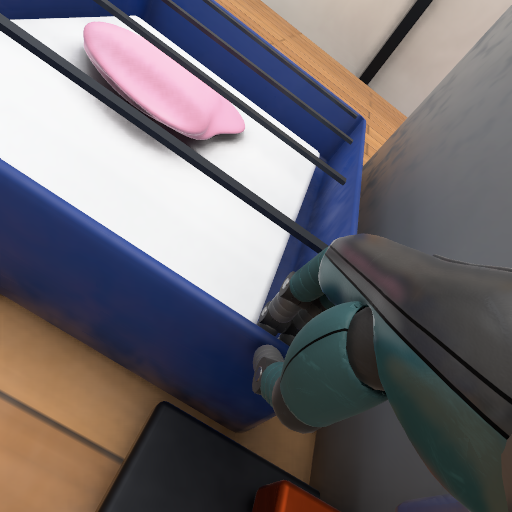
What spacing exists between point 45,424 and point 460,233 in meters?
0.34

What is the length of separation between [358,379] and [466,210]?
0.909 feet

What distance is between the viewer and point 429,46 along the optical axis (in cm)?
170.1

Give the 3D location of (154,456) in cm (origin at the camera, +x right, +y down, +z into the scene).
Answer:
(-6.4, 12.6, 20.6)

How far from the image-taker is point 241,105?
0.34 metres

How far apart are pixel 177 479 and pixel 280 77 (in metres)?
0.66

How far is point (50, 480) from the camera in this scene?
0.630 feet

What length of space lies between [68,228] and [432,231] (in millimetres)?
312

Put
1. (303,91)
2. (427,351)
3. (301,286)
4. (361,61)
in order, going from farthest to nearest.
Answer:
(361,61) > (303,91) > (301,286) > (427,351)

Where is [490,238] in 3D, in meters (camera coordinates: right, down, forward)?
(0.178, -0.013, 0.250)

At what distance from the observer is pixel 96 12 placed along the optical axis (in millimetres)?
524

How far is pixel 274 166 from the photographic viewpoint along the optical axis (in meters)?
0.47

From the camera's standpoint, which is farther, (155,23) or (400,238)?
(155,23)

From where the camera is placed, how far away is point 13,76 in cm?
31.0

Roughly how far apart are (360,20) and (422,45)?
0.35 meters

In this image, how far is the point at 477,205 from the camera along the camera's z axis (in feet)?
0.94

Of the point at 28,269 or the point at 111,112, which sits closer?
the point at 28,269

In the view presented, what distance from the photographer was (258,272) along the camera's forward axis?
31.8 centimetres

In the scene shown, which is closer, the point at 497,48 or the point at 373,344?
the point at 373,344

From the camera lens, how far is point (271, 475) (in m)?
0.24

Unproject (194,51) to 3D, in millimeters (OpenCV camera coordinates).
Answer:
(-123, -408, 655)

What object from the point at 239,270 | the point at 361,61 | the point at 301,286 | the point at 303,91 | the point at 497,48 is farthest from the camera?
the point at 361,61

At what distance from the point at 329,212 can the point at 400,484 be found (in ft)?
1.00
